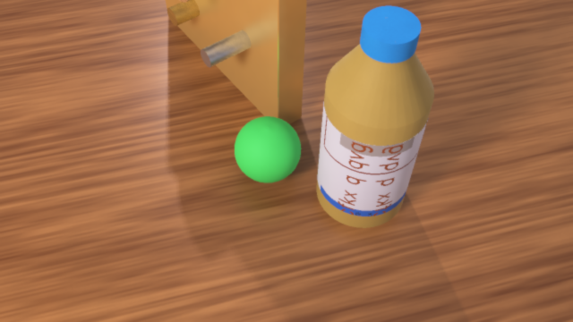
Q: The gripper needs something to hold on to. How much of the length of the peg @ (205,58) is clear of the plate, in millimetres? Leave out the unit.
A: 34
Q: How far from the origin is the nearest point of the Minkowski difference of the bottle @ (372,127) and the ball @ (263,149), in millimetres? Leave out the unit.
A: 14
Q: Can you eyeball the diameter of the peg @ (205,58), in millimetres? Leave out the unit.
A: 14
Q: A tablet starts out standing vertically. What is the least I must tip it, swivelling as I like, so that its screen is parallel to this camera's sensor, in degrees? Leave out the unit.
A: 53
